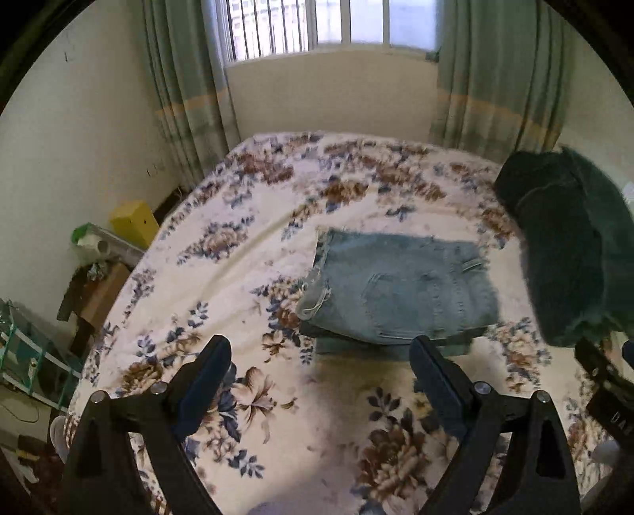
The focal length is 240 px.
the spot at pixel (138, 141) depth estimate: 120.2 centimeters
larger camera distance the spot at pixel (444, 229) or the spot at pixel (295, 296): the spot at pixel (444, 229)
the spot at pixel (264, 186) depth value: 84.8 centimeters
the spot at pixel (350, 346) depth value: 36.5 centimeters
